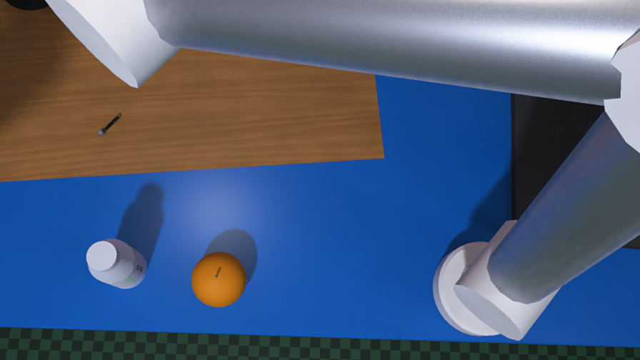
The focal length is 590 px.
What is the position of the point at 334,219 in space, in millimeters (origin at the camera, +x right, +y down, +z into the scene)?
(18, 49, 728)

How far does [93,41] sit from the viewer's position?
0.35 m

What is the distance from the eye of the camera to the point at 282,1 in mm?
285

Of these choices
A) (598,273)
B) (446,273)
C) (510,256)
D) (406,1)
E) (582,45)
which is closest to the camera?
(582,45)

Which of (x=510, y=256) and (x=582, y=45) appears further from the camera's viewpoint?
(x=510, y=256)

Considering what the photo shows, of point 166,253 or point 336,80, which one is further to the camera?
point 336,80

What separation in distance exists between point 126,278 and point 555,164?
1.751 ft

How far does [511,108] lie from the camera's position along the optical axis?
2.570 feet

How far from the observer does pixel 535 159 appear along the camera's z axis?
0.75 metres

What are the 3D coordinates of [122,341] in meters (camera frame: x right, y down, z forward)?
(-0.491, 0.400, 1.471)

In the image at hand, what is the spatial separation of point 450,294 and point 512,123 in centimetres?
24.8

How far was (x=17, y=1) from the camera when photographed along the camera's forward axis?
0.75 metres

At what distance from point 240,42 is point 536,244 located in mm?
261

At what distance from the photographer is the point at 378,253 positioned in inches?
28.36

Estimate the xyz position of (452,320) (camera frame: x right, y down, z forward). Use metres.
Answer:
(0.151, 0.160, 0.676)

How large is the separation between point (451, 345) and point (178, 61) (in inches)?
42.45

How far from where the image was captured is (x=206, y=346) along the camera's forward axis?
147.9cm

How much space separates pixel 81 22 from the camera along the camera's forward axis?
0.33 meters

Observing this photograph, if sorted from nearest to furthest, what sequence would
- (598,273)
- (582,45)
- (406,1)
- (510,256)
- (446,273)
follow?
(582,45), (406,1), (510,256), (446,273), (598,273)

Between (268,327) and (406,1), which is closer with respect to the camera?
(406,1)

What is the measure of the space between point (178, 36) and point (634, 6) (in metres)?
0.23

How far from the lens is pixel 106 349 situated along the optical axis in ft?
4.80

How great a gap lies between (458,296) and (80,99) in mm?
518
